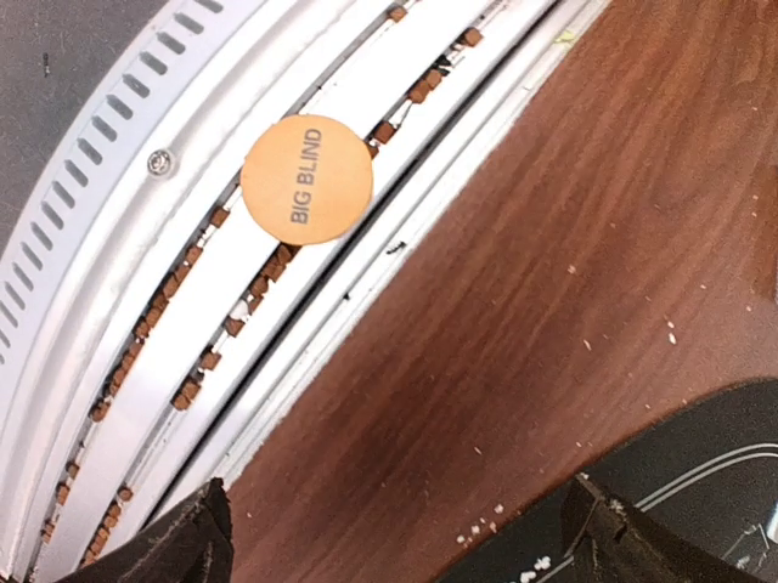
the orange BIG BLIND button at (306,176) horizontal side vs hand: left
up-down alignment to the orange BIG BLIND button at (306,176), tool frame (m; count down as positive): -0.067
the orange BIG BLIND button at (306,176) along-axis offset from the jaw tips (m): 0.082
